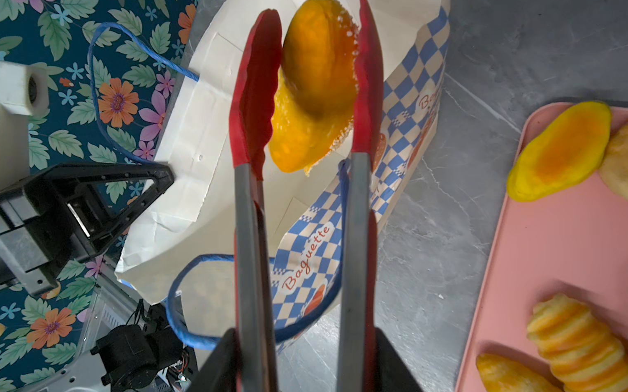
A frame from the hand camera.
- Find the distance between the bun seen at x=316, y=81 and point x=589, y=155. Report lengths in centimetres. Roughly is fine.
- about 33 cm
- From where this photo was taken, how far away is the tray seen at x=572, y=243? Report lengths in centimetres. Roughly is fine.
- about 33 cm
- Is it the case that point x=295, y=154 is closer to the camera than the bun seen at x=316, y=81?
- no
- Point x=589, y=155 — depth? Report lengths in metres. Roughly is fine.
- about 0.30 m
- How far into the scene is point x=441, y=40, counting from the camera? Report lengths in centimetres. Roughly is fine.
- about 18 cm
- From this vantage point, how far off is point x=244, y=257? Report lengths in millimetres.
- about 87 mm
